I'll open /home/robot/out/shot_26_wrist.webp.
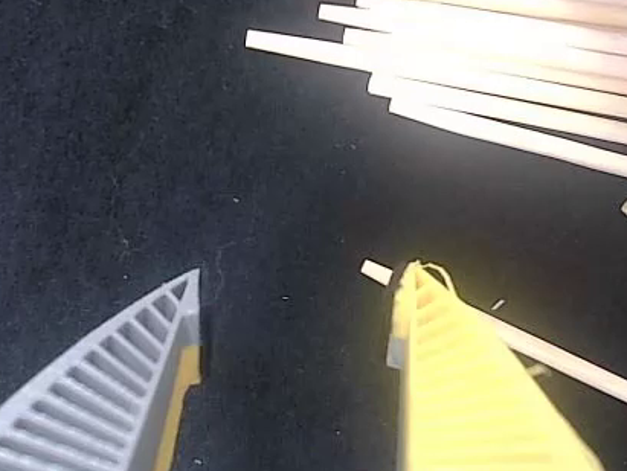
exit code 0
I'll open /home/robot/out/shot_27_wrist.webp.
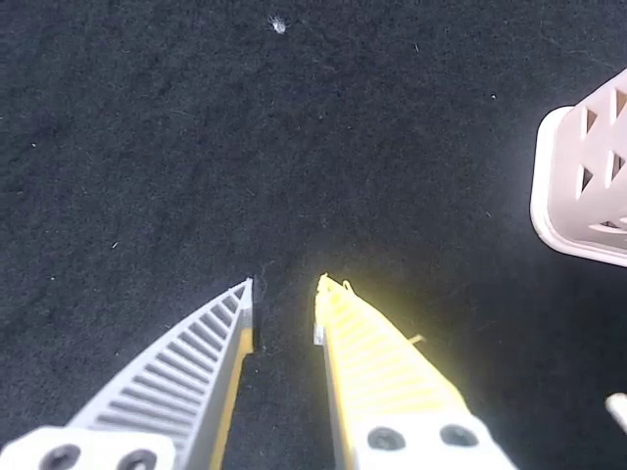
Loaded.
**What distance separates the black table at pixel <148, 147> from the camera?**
19.4 centimeters.

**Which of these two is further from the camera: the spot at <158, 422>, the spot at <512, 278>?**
The spot at <512, 278>.

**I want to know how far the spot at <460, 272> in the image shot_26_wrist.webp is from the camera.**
19.2 centimeters.

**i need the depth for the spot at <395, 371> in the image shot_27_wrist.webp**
9.7 centimeters.

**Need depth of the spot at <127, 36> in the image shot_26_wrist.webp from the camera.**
17.6 centimeters.

